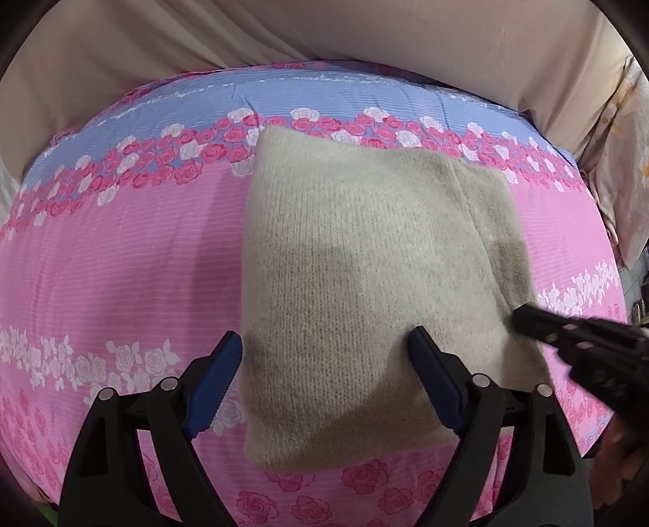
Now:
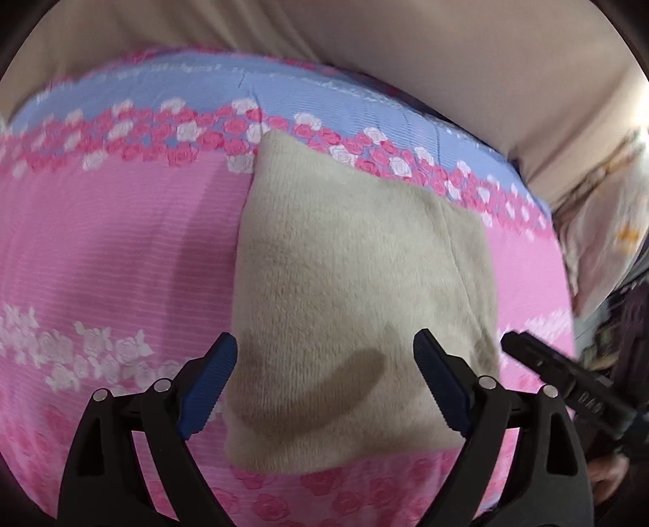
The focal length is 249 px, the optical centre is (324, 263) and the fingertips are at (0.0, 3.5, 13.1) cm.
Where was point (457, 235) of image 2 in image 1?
[475, 195]
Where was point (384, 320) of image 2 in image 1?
[394, 294]
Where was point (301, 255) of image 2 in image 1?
[296, 234]
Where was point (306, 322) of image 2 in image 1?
[305, 302]
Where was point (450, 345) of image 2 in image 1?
[474, 317]
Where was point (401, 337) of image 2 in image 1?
[415, 311]
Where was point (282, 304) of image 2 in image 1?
[279, 287]
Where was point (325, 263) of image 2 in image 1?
[322, 239]
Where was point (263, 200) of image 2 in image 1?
[258, 191]
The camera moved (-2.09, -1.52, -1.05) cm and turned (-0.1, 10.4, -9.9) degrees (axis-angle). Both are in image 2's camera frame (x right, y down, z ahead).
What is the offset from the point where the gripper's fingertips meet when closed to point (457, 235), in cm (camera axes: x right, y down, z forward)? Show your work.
Same point in image 1: (475, 195)
Lens distortion: too large to triangulate
Estimated depth ≈ 20.1 cm
Right of the camera ≈ 12.1 cm
Down from the camera ≈ -2.5 cm
Offset = (right, down, depth) - fingertips = (12.1, -2.5, 20.1) - (0.0, 3.5, 13.1) = (12.1, -6.0, 7.0) cm
Between the fingers? no
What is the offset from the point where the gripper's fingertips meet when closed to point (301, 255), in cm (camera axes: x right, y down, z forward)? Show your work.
Same point in image 1: (296, 234)
Lens distortion: small
Corrected for the turn = (296, 234) rotated by (0.1, -10.4, 9.9) degrees = (255, 224)
Parallax in x = 255 - 301 = -46 px
Pixels from centre = 255 - 324 = -69 px
Depth = (focal length * move right - pixels from centre * move ahead) / parallax = (249 * (-2.09) - (-69) * (-1.05)) / (-46) = (-520.41 - 72.45) / (-46) = -592.86 / (-46) = 12.9 cm
Right of the camera = (x - centre x) * depth / focal length = (301 - 324) * 12.9 / 249 = -1.2 cm
Down from the camera = (y - centre y) * depth / focal length = (255 - 263) * 12.9 / 249 = -0.4 cm
Offset = (right, down, depth) - fingertips = (-1.2, -0.4, 12.9) - (0.0, 3.5, 13.1) = (-1.2, -3.9, -0.2) cm
Between the fingers? no
